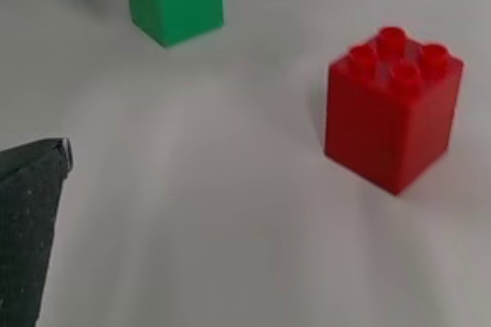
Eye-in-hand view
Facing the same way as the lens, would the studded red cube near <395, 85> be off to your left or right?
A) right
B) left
A
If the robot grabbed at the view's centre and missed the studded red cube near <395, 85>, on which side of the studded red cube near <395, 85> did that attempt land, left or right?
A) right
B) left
B
